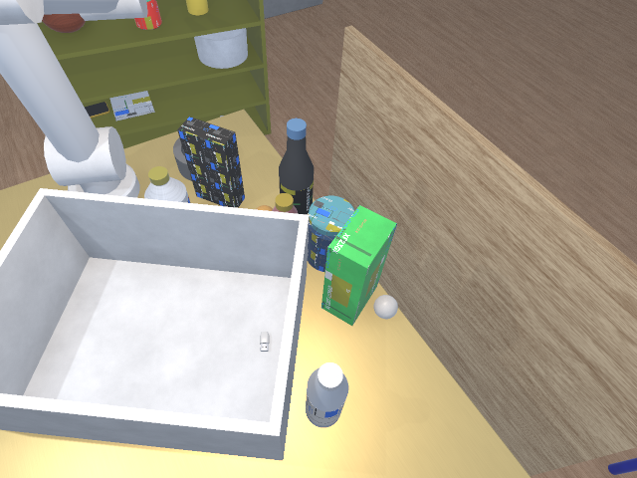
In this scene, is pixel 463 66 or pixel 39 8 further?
pixel 463 66

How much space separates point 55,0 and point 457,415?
31.96 inches

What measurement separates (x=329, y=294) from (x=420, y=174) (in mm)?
463

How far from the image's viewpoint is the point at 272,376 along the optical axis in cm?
64.9

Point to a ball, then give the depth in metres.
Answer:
[385, 307], 0.688 metres

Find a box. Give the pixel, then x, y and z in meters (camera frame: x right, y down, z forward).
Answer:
[212, 162], at (-0.186, -0.133, 0.744)

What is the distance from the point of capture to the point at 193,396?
2.057 ft

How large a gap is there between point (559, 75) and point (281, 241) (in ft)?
7.742

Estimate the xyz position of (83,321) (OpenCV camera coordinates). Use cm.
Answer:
(-38.1, 13.3, 68.7)

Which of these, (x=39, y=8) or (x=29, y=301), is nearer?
(x=39, y=8)

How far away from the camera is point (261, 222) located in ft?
2.054

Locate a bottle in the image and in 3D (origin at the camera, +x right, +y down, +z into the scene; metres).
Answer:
[325,394], at (0.009, 0.187, 0.511)

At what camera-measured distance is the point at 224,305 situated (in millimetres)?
714

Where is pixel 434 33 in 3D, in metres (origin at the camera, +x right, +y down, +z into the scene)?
(0.693, -1.228, 2.536)

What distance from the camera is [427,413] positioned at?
2.069ft

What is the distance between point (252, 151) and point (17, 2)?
0.504m

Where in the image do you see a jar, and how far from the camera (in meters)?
[325, 227], 0.666 meters

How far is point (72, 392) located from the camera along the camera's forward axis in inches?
24.51

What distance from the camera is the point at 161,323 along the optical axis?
69.1 cm

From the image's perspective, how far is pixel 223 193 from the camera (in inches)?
31.69

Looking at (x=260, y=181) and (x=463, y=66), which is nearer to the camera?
(x=260, y=181)
